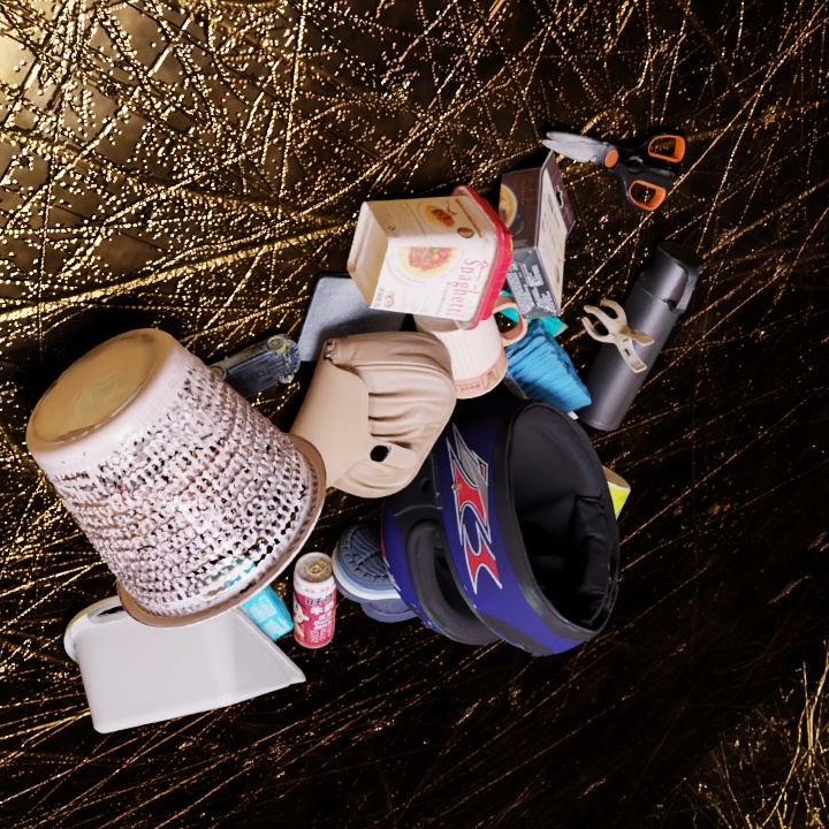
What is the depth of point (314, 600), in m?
1.298
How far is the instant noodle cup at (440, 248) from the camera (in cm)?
99.7
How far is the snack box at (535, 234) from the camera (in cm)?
106.6
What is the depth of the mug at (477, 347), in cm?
111.5
